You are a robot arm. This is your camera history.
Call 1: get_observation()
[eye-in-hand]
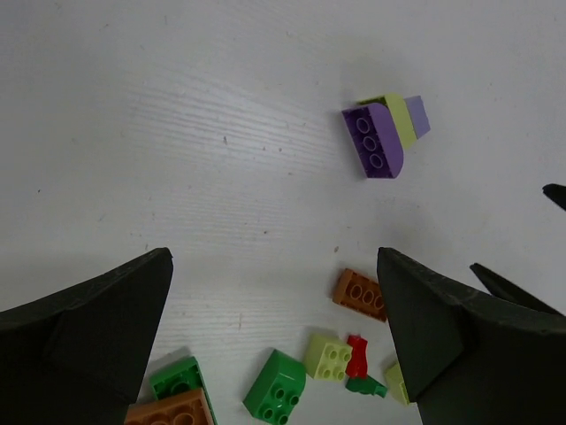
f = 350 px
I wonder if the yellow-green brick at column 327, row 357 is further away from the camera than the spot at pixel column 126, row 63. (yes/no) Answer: Yes
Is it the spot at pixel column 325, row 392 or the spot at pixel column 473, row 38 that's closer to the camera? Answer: The spot at pixel column 325, row 392
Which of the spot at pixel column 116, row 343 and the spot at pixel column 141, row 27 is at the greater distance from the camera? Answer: The spot at pixel column 141, row 27
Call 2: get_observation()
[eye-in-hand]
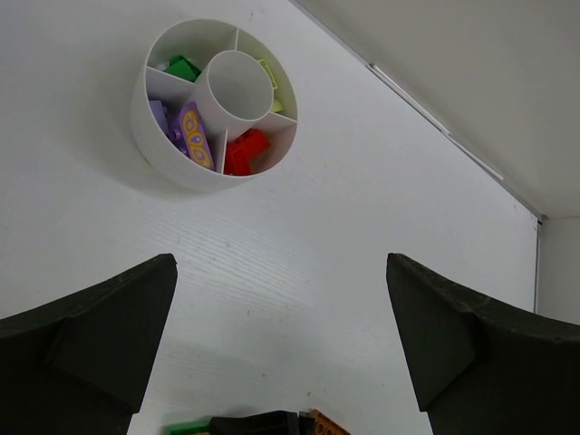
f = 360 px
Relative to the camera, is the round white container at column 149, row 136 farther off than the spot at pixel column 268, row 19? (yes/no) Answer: No
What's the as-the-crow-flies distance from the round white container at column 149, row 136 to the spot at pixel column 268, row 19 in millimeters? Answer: 280 mm
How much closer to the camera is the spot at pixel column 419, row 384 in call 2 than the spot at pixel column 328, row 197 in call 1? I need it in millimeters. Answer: 174 mm
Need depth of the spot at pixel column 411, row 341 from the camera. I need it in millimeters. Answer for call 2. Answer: 119 mm
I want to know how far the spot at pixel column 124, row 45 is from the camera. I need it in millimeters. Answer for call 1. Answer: 201 mm
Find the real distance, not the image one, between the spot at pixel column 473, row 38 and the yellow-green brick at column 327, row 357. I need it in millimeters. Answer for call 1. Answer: 353 mm
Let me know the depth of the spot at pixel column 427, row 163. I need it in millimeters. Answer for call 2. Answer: 629 mm
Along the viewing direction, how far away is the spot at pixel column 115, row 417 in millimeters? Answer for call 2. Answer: 101 mm
